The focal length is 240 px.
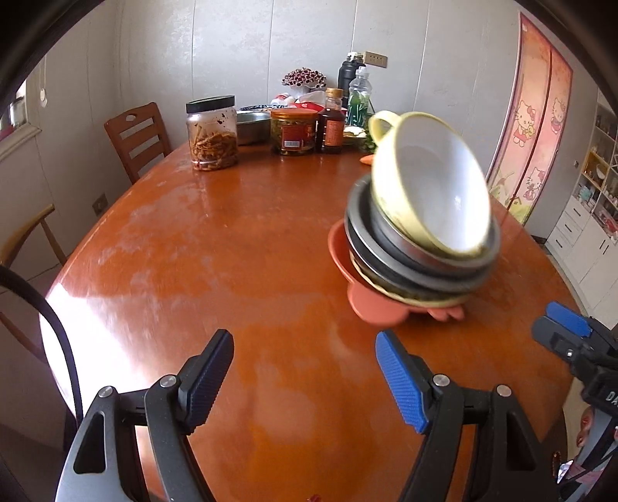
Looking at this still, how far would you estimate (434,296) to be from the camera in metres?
0.155

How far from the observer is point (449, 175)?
161 millimetres

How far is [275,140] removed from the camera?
43.9 cm

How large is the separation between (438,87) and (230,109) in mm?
1262

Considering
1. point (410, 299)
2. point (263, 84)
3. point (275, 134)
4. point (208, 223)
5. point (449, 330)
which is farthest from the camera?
point (263, 84)

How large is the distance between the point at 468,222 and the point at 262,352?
0.189 m

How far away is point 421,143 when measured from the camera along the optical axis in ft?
0.483

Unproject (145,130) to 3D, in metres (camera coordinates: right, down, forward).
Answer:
(-0.798, -0.687, 0.814)

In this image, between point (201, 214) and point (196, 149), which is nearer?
point (201, 214)

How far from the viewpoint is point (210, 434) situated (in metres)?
0.115

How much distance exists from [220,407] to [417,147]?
0.231 metres

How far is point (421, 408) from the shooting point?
0.062 m

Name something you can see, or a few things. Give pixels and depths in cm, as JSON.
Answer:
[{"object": "tabletop", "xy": [216, 247], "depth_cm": 23.9}, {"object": "yellow cup", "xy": [429, 185], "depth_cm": 15.8}]

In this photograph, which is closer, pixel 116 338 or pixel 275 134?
pixel 116 338

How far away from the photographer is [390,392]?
0.474ft

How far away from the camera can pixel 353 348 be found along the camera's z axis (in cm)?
17.0

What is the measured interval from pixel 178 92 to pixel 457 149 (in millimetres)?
1322

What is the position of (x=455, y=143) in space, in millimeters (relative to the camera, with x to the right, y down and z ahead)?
(125, -106, 150)
